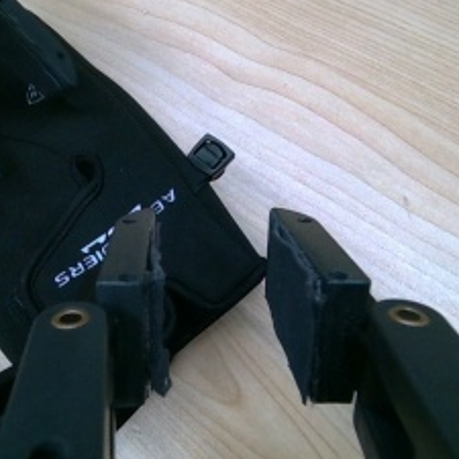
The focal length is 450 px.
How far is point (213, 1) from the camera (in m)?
0.24
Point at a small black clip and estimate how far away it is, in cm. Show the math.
Location: (211, 156)
Edges: (195, 145), (224, 168)
Size in the image = sqrt((224 - 195)^2 + (168 - 145)^2) = 37 px
Actual size: about 1.4 cm
Depth = focal length * actual size / size in the image = 450 * 1.4 / 37 = 17.0 cm
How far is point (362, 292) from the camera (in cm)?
7.1
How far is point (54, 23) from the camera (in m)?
0.25
